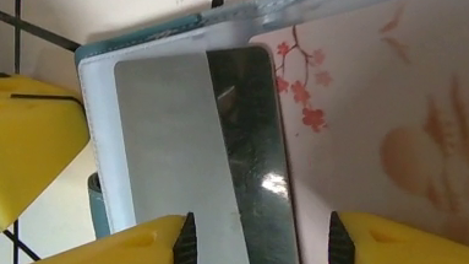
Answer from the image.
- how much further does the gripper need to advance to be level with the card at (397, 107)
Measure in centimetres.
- 0.8 centimetres
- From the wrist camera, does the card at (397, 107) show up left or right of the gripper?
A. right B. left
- A.
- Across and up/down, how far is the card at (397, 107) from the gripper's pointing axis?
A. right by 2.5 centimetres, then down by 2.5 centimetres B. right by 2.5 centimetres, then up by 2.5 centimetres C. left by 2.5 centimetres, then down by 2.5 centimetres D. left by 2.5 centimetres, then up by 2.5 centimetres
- B.
